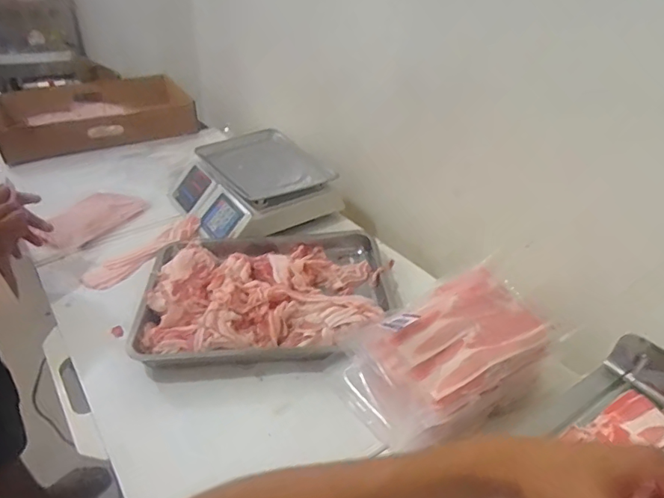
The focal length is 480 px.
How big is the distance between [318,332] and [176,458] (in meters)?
0.277

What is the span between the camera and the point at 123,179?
1.334 m

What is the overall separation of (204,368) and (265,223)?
0.380 m

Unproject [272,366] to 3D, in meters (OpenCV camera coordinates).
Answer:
(-0.095, 0.187, 0.768)

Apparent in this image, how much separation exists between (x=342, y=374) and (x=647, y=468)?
466mm

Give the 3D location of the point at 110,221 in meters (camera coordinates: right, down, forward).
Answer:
(-0.532, -0.065, 1.158)

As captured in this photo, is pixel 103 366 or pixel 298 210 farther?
pixel 298 210

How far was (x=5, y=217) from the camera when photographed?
2.819 feet

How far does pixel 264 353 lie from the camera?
773 millimetres

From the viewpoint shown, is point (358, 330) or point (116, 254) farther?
point (116, 254)

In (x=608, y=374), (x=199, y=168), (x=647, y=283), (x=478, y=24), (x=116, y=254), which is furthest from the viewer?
(x=478, y=24)

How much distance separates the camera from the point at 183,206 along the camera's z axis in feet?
3.870

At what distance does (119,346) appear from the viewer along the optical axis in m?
0.780

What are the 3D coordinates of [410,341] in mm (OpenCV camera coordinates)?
(113, 133, 695)

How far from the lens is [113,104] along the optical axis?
5.811ft

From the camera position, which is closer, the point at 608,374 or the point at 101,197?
the point at 608,374

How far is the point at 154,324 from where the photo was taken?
0.804 m

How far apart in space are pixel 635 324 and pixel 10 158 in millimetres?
1631

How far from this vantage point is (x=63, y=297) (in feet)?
3.006

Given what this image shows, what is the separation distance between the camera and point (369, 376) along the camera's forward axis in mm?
709

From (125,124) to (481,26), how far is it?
4.129 feet

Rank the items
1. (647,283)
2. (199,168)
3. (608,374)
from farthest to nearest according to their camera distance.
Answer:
1. (199,168)
2. (647,283)
3. (608,374)

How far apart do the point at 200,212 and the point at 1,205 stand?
0.391m
